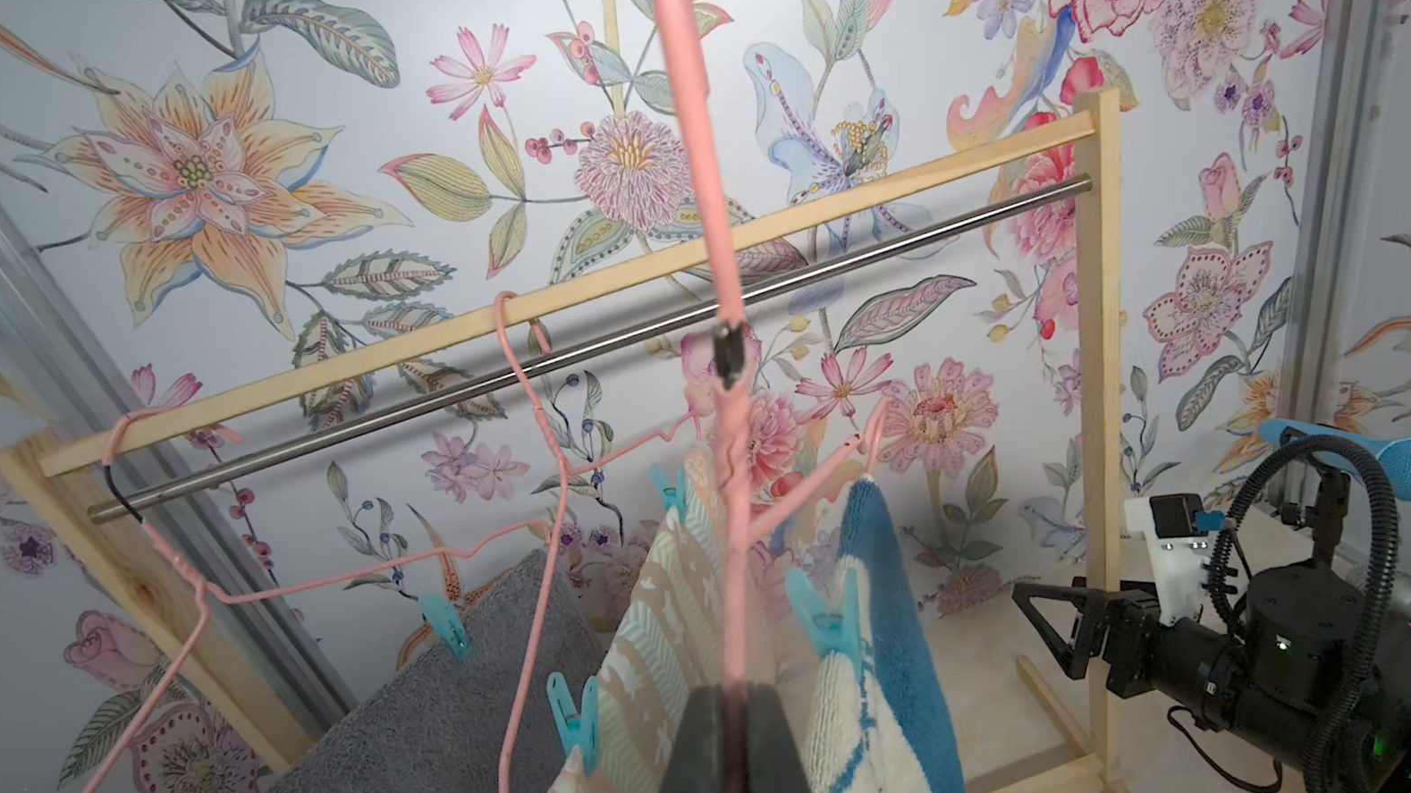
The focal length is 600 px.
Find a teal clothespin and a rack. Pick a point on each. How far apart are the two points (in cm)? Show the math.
Teal clothespin: pixel (438, 611), depth ≈ 43.8 cm
Rack: pixel (45, 467), depth ≈ 29.9 cm
Offset across the image ≈ 17.2 cm
Depth offset = 43.8 - 29.9 = 13.9 cm
Distance = √(offset across the image² + depth offset²) = √(17.2² + 13.9²) = 22.1 cm
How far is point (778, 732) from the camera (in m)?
0.08
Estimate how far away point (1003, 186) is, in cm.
61.3
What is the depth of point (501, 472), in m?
0.61
